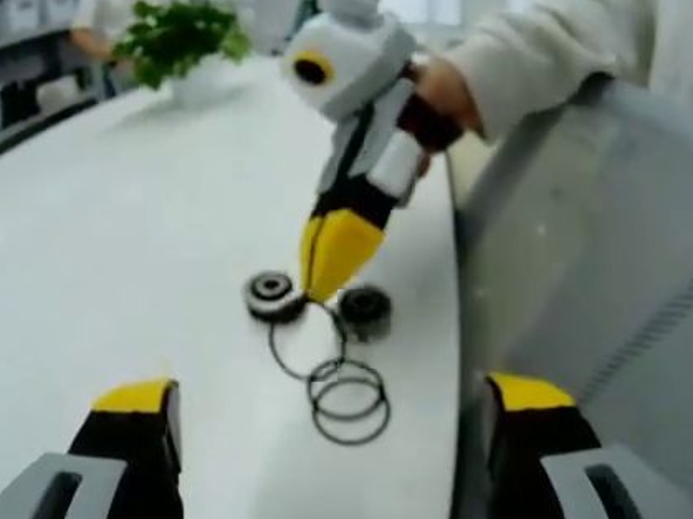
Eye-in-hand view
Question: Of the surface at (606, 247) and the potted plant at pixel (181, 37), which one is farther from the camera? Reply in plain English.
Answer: When the potted plant at pixel (181, 37) and the surface at (606, 247) are compared by camera distance, the farther is the potted plant at pixel (181, 37).

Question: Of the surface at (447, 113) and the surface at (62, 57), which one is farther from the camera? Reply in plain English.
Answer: When the surface at (62, 57) and the surface at (447, 113) are compared by camera distance, the farther is the surface at (62, 57).

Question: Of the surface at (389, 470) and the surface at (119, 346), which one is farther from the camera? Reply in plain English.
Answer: When the surface at (119, 346) and the surface at (389, 470) are compared by camera distance, the farther is the surface at (119, 346).

